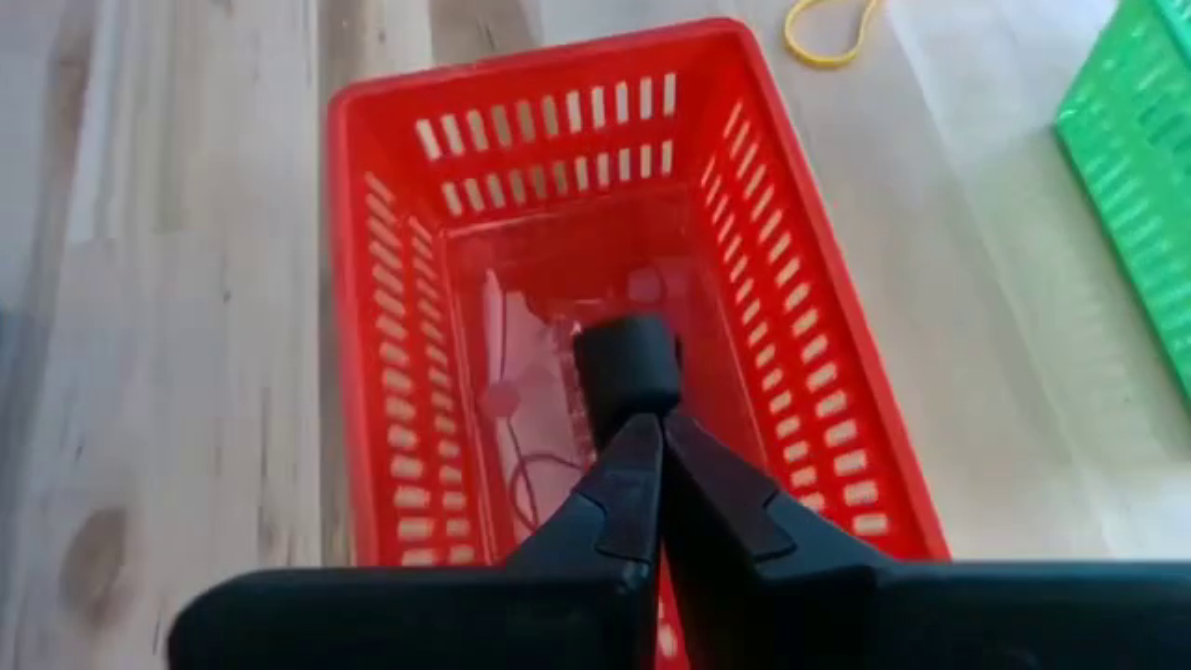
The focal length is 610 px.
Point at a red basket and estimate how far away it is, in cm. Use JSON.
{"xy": [572, 185], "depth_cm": 19.7}
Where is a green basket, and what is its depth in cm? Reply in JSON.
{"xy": [1126, 105], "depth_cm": 18.0}
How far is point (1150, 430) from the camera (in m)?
0.18
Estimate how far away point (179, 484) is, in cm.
17.9
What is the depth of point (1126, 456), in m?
0.18
